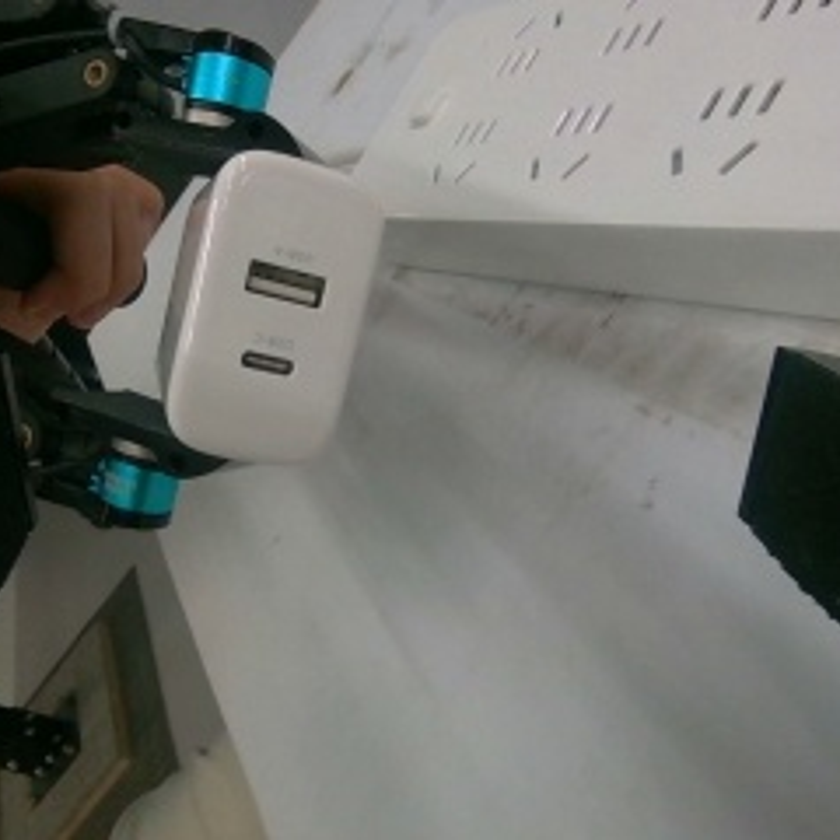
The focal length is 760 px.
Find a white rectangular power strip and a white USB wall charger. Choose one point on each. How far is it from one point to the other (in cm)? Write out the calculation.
White rectangular power strip: pixel (785, 155), depth ≈ 13.7 cm
White USB wall charger: pixel (278, 260), depth ≈ 11.7 cm
Offset in the image plane ≈ 9.3 cm
Depth offset = 13.7 - 11.7 = 2.0 cm
Total distance = √(offset in the image plane² + depth offset²) = √(9.3² + 2.0²) = 9.5 cm
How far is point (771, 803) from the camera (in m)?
0.117
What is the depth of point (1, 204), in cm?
19.8
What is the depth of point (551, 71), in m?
0.207
